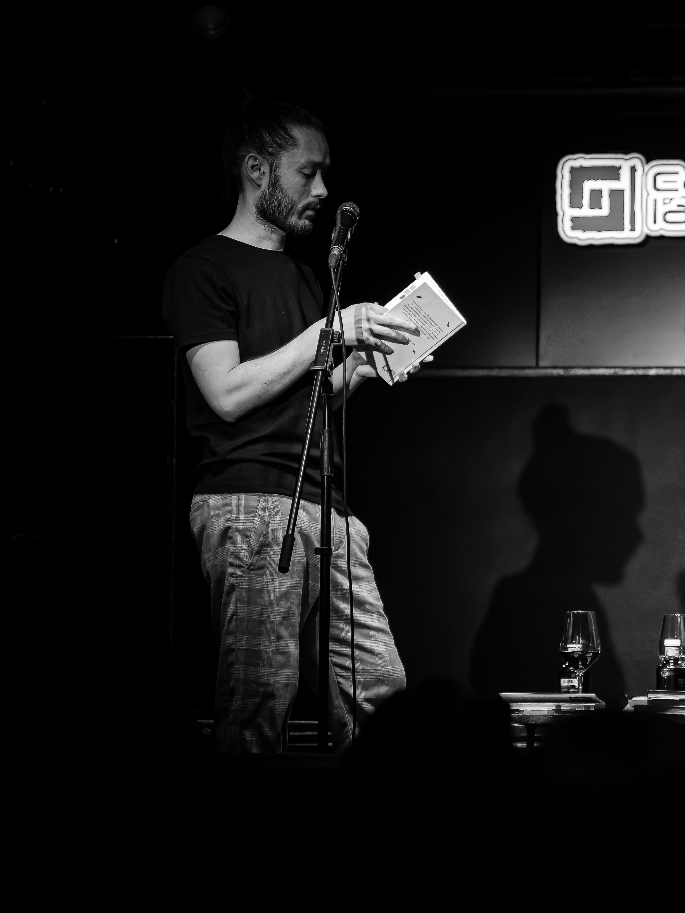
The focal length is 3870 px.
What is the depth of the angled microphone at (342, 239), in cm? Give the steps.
Opposite edges: (351, 201), (334, 269)
True size parallel to the image plane ≈ 14.6 cm
Size in pixels = √((351 - 334)² + (269 - 201)²) = 70 px
Depth = focal length · true size / size in pixels = 3870 · 14.6 / 70 = 807.2 cm
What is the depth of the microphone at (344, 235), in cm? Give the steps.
Opposite edges: (352, 202), (331, 268)
True size parallel to the image plane ≈ 14.5 cm
Size in pixels = √((352 - 331)² + (268 - 202)²) = 69 px
Depth = focal length · true size / size in pixels = 3870 · 14.5 / 69 = 813.3 cm
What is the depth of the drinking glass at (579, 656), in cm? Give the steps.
Opposite edges: (579, 610), (579, 693)
True size parallel to the image plane ≈ 17.4 cm
Size in pixels = 693 - 610 = 83 px
Depth = focal length · true size / size in pixels = 3870 · 17.4 / 83 = 811.3 cm
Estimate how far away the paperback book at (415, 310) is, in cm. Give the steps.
Opposite edges: (375, 368), (450, 300)
True size parallel to the image plane ≈ 21.4 cm
Size in pixels = √((450 - 375)² + (368 - 300)²) = 101 px
Depth = focal length · true size / size in pixels = 3870 · 21.4 / 101 = 820.0 cm
